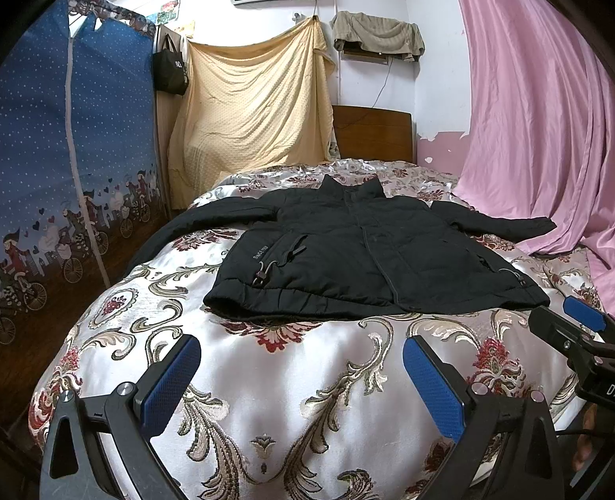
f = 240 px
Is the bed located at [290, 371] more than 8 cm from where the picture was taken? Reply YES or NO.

YES

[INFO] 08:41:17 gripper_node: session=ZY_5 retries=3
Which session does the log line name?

The log line names session ZY_5.

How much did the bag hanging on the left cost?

Can't tell from the photo.

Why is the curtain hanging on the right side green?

It's pink, not green.

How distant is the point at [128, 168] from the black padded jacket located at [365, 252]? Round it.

110 cm

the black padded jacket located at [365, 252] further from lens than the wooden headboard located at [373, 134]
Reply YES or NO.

NO

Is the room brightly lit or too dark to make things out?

Bright enough to see clearly.

